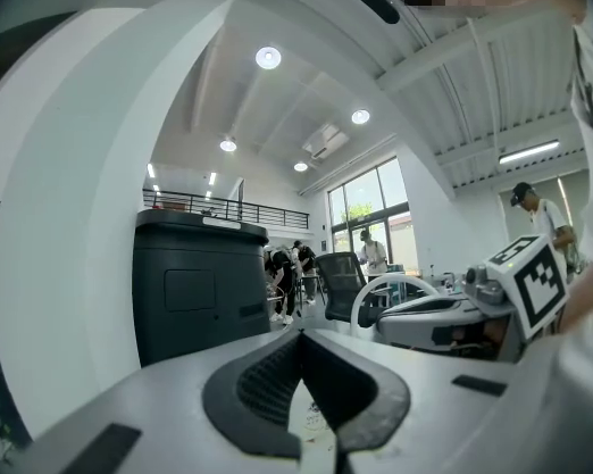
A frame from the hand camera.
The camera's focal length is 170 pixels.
> What depth would a depth sensor at the camera report for pixel (348, 307)?
about 1.41 m
> What depth would a depth sensor at the camera report for pixel (315, 106)?
about 4.43 m
> What depth would a depth sensor at the camera report for pixel (222, 321)?
about 0.51 m
> What depth would a depth sensor at the camera report for pixel (420, 169)?
about 3.94 m
> What depth would a depth sensor at the camera report for pixel (200, 315)?
about 0.46 m
